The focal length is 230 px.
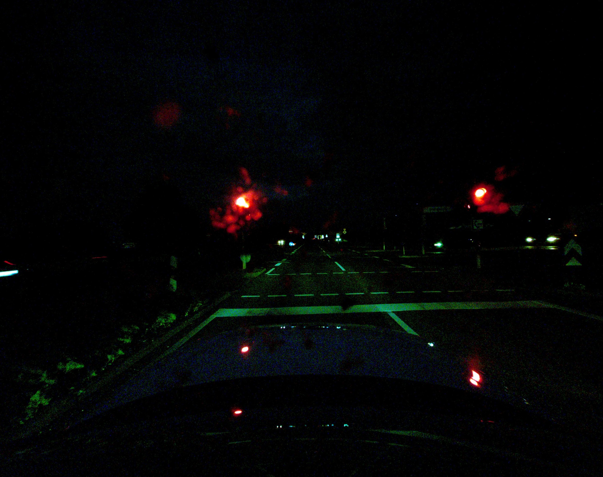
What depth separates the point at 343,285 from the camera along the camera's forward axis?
7.23m

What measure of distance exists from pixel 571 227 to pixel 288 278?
31.3 m

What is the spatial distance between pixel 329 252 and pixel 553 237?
22663mm

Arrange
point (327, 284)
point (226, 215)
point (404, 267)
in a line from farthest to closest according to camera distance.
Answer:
point (226, 215), point (404, 267), point (327, 284)

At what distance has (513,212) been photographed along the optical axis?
10.3 m

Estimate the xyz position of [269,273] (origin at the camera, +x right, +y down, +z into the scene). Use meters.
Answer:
(-1.61, 1.59, 9.96)

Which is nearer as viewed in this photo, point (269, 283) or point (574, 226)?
point (269, 283)

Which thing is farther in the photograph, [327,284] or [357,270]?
[357,270]

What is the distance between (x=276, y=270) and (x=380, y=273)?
4776 mm

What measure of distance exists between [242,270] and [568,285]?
35.5 feet

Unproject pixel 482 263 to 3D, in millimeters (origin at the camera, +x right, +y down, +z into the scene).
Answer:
(9583, 1393, 12239)

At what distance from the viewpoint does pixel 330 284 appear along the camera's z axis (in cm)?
750

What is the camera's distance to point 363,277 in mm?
8518

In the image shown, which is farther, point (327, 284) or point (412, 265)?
point (412, 265)

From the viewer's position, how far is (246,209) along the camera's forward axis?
436 inches

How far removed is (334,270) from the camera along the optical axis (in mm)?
10527

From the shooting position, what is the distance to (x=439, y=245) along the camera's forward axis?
73.5 ft

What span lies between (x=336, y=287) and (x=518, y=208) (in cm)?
964

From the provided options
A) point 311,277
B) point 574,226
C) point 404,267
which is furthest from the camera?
point 574,226

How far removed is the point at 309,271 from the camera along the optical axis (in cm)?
1048

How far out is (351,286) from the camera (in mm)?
7134

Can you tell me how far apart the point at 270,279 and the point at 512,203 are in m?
11.3

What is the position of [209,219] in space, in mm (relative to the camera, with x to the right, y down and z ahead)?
(-14995, -2648, 35355)
